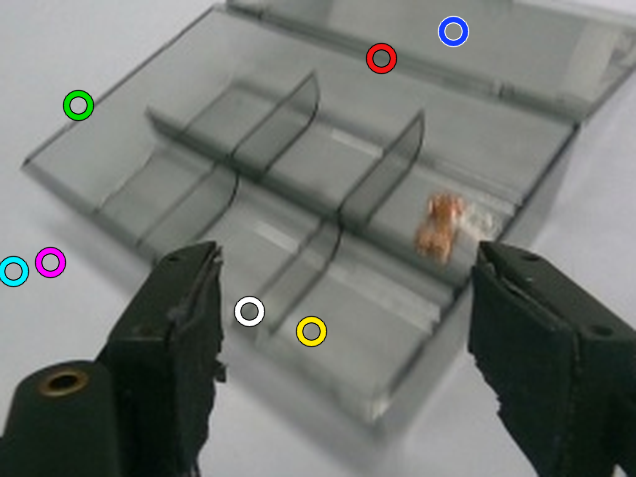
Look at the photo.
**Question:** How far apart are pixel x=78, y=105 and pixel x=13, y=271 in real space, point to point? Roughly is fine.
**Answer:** A straight line from pixel x=78, y=105 to pixel x=13, y=271 would be 119 mm long.

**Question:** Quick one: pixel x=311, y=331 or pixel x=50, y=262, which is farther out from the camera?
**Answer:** From the camera's viewpoint, the farther of pixel x=50, y=262 and pixel x=311, y=331 is pixel x=50, y=262.

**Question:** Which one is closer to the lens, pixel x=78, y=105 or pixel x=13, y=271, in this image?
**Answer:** Of the two, pixel x=78, y=105 and pixel x=13, y=271, the one nearest the camera is pixel x=13, y=271.

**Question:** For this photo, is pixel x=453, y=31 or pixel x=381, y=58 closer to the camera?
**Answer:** In this photo, of pixel x=453, y=31 and pixel x=381, y=58, the one closer to the camera is pixel x=381, y=58.

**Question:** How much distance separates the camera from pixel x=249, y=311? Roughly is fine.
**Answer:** Pixel x=249, y=311 sits 217 mm from the camera.

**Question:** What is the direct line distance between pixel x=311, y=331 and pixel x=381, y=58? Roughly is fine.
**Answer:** A string stretched from pixel x=311, y=331 to pixel x=381, y=58 would measure 115 mm.

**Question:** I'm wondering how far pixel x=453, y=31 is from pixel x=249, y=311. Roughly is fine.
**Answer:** A straight line from pixel x=249, y=311 to pixel x=453, y=31 would be 191 mm long.

